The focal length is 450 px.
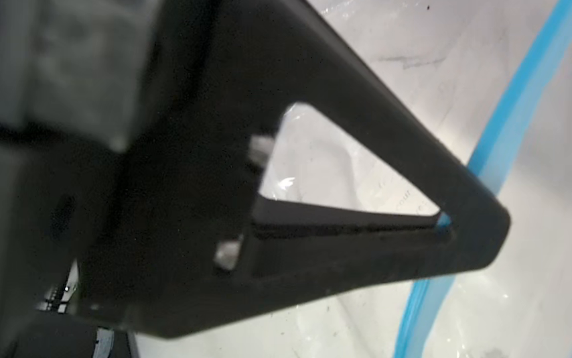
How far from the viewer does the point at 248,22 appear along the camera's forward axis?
0.072 meters

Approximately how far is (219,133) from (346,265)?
0.132 ft

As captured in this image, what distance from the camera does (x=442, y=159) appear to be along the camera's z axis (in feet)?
0.298

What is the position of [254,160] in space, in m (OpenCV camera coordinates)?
(-0.004, -0.003, 0.083)

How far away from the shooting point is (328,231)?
10.9cm

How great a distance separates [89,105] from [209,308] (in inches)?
2.00

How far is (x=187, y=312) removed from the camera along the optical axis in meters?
0.093

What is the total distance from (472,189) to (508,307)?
0.085 meters

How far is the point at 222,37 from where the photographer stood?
7.2 cm

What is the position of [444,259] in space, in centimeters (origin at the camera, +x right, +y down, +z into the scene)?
(3.8, 1.8, 10.2)

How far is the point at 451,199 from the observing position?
0.312 ft

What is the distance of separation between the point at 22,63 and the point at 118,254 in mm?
41

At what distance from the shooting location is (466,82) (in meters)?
0.204

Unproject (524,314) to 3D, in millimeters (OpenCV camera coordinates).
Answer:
(87, 47, 150)

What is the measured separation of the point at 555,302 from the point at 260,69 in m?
0.132

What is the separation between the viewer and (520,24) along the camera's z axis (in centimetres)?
18.9

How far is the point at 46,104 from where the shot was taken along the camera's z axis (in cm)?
5.4

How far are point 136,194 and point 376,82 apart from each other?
0.149ft
